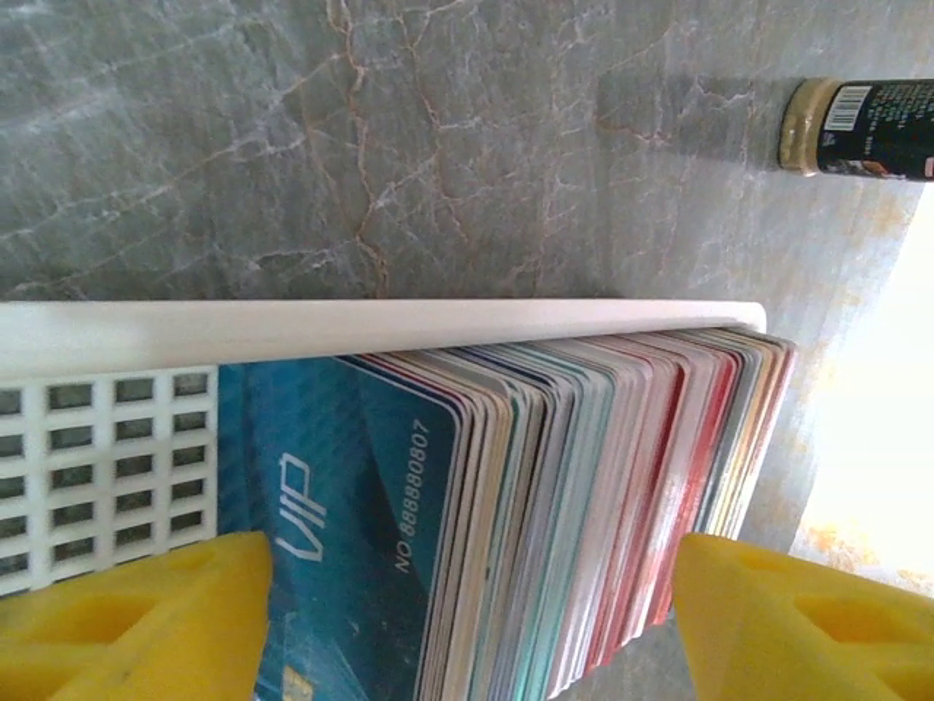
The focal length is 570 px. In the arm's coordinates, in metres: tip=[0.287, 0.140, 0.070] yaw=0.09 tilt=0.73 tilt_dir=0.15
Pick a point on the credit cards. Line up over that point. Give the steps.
Credit cards: at (584, 498)
Spot straight below the gripper: (475, 560)
Offset right in the image ≈ 0.027 m
Offset up in the image ≈ -0.001 m
Image right, in the arm's axes = (cos(yaw), sin(yaw)) = (cos(0.09), sin(0.09)) = (0.996, 0.090)
Image up, in the arm's axes = (-sin(yaw), cos(yaw)) = (-0.090, 0.996)
Move = offset right × image right + offset up × image up = 0.027 × (0.996, 0.090) + (-0.001) × (-0.090, 0.996) = (0.027, 0.001) m
Target = tip + move = (0.287, 0.140) + (0.027, 0.001) = (0.314, 0.141) m
Length of the move = √(0.027² + 0.001²) = 0.027 m
Lined up already (within 0.02 m)? 0.027 ≥ 0.02, so no
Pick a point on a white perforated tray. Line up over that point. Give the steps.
White perforated tray: at (367, 323)
Spot straight below the gripper: (475, 560)
Offset right in the image ≈ -0.009 m
Offset up in the image ≈ 0.040 m
Image right, in the arm's axes = (cos(yaw), sin(yaw)) = (cos(0.09), sin(0.09)) = (0.996, 0.090)
Image up, in the arm's axes = (-sin(yaw), cos(yaw)) = (-0.090, 0.996)
Move = offset right × image right + offset up × image up = -0.009 × (0.996, 0.090) + 0.040 × (-0.090, 0.996) = (-0.013, 0.039) m
Target = tip + move = (0.287, 0.140) + (-0.013, 0.039) = (0.274, 0.179) m
Length of the move = √((-0.013)² + 0.039²) = 0.041 m
Lined up already (within 0.02 m)? 0.041 ≥ 0.02, so no
